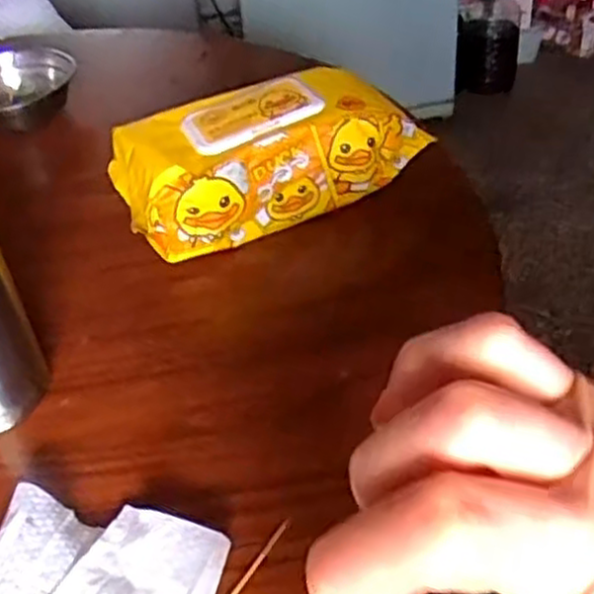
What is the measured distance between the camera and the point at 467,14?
2136 millimetres

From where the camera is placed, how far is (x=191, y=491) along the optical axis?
0.393 metres

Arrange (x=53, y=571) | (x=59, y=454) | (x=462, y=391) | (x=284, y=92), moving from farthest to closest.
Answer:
(x=284, y=92)
(x=59, y=454)
(x=53, y=571)
(x=462, y=391)

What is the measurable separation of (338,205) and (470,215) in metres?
0.102

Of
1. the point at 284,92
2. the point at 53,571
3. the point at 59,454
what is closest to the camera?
the point at 53,571

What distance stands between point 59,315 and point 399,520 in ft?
1.235

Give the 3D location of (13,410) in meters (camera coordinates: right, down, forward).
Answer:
(-0.160, 0.064, 0.433)

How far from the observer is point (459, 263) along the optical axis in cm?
58.3

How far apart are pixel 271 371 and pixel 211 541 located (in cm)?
11.5

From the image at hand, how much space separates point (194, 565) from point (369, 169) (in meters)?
0.301

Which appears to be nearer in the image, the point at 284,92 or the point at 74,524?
the point at 74,524

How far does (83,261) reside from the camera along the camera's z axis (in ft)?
1.753

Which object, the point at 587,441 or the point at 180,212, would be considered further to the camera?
the point at 180,212

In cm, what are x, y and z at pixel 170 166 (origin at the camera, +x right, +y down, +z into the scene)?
(-8.3, -8.6, 49.9)

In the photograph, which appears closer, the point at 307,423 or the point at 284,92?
the point at 307,423

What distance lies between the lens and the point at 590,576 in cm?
16.8

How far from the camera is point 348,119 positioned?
51.4 centimetres

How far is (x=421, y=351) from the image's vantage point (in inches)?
7.79

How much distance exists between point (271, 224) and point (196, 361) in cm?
12.8

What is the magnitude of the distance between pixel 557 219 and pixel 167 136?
143.5 cm

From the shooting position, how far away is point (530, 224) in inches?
70.24

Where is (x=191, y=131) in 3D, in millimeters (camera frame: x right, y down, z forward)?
(-74, -116, 532)

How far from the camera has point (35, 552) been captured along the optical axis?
35.5cm
